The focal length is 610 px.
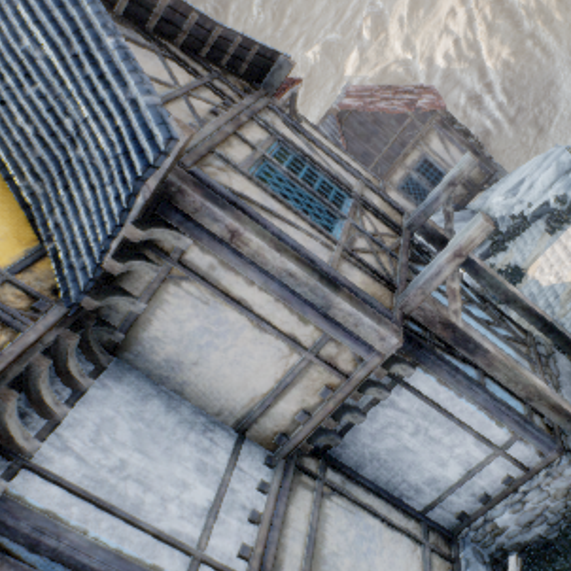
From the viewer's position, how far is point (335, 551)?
707 cm

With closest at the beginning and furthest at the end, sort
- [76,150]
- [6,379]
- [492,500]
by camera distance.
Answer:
[6,379]
[76,150]
[492,500]

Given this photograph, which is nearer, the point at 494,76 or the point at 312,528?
the point at 312,528

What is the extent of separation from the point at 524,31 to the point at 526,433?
47.6 metres

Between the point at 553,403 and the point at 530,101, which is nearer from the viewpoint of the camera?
the point at 553,403

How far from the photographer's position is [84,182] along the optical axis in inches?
269

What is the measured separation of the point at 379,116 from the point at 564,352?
13.1 meters

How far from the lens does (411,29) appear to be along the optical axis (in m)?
62.7

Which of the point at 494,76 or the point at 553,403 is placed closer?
the point at 553,403

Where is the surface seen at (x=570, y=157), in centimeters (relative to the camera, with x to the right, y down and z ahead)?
(765, -345, 1520)

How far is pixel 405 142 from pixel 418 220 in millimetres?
13000

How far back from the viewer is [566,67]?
40949 mm

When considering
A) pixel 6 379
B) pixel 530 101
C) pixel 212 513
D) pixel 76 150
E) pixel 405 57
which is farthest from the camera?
pixel 405 57

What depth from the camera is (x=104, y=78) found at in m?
6.59

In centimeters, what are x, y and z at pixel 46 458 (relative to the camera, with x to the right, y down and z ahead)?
(-210, 158, 601)

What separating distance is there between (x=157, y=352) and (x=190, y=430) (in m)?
0.97

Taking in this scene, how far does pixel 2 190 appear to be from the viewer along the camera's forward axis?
305 inches

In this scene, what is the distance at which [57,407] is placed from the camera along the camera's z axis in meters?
6.34

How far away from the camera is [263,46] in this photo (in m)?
9.63

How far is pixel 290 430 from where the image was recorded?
7546mm

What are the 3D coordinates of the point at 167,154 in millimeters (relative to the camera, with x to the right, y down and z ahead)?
(-1002, -1178, 5792)

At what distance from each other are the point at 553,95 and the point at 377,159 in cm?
2689

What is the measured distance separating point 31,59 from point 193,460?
4.81m
